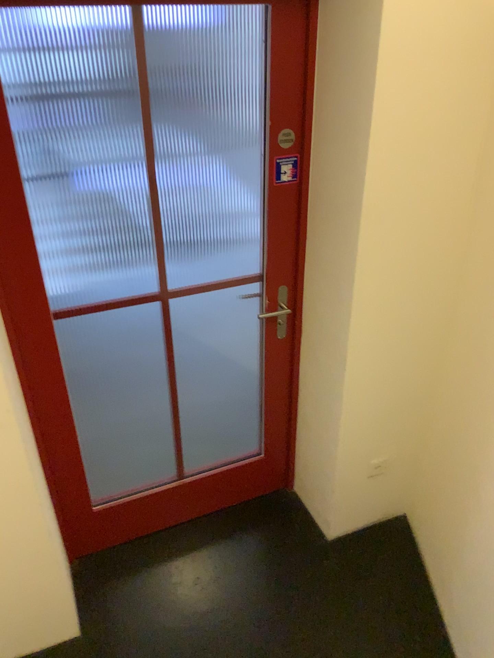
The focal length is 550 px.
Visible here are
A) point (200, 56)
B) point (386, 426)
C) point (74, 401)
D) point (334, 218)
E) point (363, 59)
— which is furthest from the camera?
point (74, 401)

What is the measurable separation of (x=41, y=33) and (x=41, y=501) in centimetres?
131

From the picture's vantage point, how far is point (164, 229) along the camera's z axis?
3.33 meters

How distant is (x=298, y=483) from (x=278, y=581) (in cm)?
41

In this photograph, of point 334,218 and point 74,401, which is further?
point 74,401

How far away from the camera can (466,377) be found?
181 cm

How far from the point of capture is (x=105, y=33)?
149 cm

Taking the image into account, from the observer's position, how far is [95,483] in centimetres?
257

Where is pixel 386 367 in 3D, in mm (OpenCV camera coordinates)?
(503, 164, 1963)

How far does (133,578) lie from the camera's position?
2178 mm

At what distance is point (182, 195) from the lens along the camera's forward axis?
3125mm

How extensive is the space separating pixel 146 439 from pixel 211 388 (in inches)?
21.2

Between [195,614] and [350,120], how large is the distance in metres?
1.81

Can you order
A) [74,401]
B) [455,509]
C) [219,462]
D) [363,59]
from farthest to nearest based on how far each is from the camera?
[74,401], [219,462], [455,509], [363,59]

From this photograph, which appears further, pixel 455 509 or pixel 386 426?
pixel 386 426

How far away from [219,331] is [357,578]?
1699 millimetres

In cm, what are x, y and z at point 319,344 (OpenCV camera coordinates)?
(27, 8, 199)

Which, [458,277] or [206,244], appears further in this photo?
[206,244]

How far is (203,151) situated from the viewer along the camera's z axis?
2.92 metres

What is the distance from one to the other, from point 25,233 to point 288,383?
1.16m

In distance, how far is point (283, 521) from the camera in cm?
241

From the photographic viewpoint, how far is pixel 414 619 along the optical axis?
6.61ft

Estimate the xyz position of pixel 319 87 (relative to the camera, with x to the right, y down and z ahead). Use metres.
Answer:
(0.22, -0.70, 1.63)
